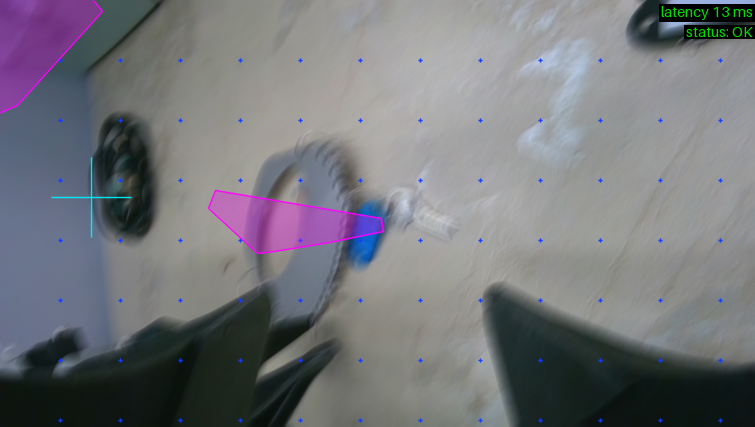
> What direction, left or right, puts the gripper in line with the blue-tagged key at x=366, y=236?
Left.
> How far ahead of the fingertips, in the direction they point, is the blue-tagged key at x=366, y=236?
About 0.096 m.
